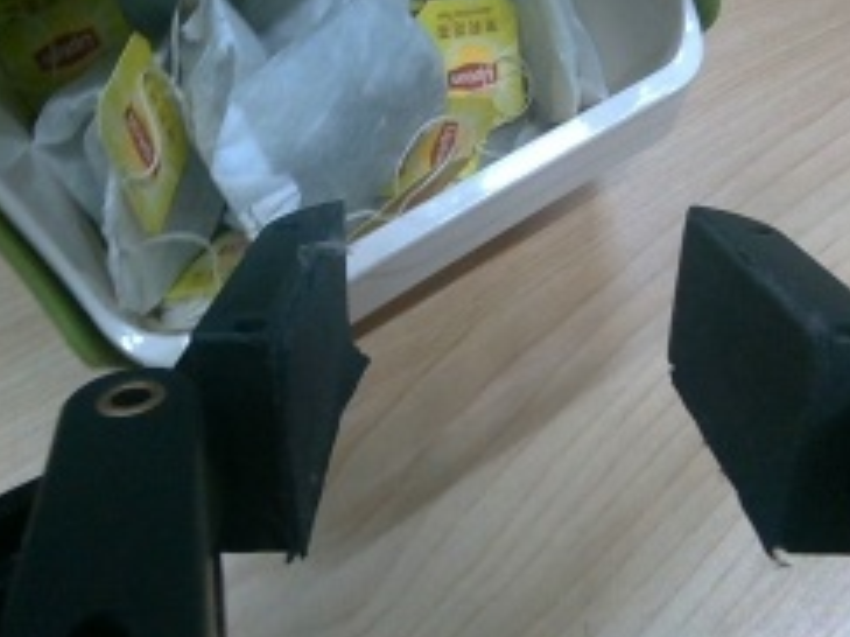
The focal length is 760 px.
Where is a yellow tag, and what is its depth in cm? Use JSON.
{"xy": [141, 134], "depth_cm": 13.8}
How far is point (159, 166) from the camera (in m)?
0.141
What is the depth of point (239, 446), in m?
0.075
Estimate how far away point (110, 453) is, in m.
0.062
